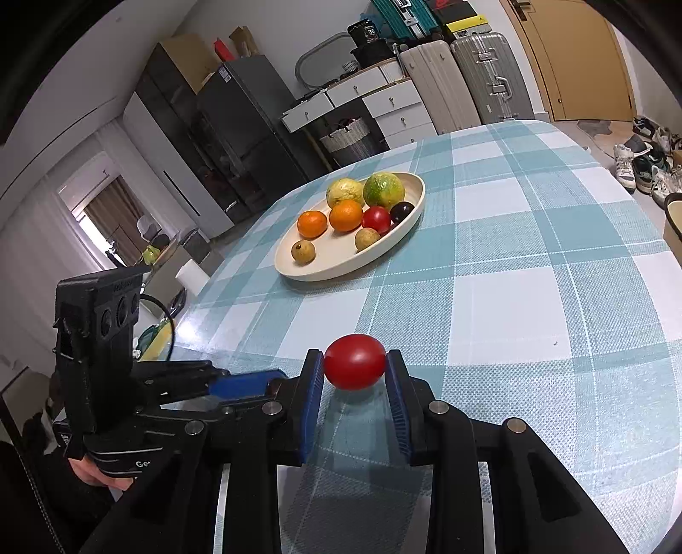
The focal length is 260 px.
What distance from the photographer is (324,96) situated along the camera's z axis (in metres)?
1.336

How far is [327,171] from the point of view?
202.5cm

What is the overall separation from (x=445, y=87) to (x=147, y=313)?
71.41 inches

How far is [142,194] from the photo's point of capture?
2.299 m

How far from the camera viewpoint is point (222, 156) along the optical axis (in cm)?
206.4

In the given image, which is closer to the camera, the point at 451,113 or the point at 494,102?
the point at 494,102

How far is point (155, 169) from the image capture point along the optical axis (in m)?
2.341

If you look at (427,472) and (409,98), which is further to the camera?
(409,98)

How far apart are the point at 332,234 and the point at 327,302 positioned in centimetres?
12.0

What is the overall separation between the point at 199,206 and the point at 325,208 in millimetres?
3129

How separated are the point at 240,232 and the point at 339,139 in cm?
160.1

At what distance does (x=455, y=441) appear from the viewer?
0.061 meters

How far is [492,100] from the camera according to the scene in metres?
1.010

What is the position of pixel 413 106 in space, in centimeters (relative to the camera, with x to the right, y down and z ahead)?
(36.1, -114.1, 125.6)

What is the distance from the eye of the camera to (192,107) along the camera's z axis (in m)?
1.636

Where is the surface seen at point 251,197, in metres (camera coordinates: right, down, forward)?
(-1.052, -0.999, 2.419)

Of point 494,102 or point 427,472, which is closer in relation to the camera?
point 427,472

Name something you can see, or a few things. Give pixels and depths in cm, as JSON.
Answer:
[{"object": "red tomato", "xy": [355, 361], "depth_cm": 11.7}]
